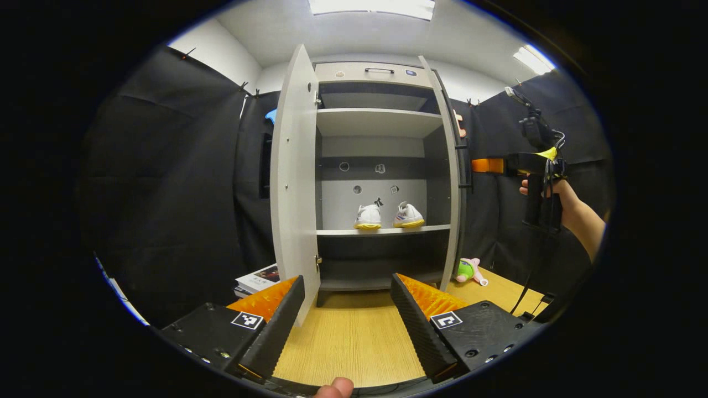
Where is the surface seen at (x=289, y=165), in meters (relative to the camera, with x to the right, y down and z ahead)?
(-0.116, -0.072, 0.306)

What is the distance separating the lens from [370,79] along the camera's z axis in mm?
510

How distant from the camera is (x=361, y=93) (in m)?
0.601

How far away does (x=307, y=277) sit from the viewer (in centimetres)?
36.9

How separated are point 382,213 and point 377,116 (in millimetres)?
463

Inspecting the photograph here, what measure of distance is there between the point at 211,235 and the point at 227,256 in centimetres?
17.1

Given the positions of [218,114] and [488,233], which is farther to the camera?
[488,233]

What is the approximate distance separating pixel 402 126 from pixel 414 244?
0.566 m

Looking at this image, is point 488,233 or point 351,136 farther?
point 488,233

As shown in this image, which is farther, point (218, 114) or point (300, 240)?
point (218, 114)

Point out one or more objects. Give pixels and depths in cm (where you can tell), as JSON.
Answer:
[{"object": "wooden table", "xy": [354, 337]}, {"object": "shoe cabinet", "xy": [381, 110], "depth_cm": 52.0}]

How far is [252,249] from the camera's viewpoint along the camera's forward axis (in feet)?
2.913

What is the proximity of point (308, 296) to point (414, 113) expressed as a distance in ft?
2.295

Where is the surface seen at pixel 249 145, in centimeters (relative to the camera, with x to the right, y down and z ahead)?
(-62.3, -37.8, 89.1)

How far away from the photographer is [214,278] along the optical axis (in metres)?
0.620

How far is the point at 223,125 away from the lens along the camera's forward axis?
0.727 m

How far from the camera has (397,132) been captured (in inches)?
27.25

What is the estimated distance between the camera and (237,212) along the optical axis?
86.0 centimetres
